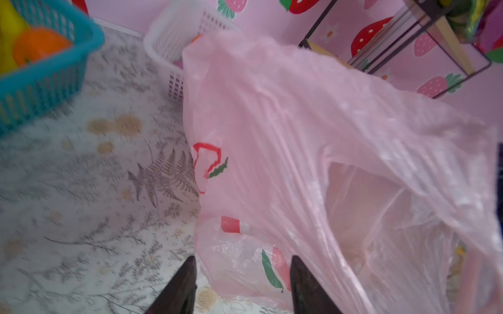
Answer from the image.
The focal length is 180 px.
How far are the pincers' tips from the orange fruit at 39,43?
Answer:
35.4 centimeters
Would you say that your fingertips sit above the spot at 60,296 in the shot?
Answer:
yes
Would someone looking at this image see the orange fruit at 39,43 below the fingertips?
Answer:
no
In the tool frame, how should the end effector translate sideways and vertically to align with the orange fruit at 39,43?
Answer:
26.0 centimeters left, then 11.8 centimeters up
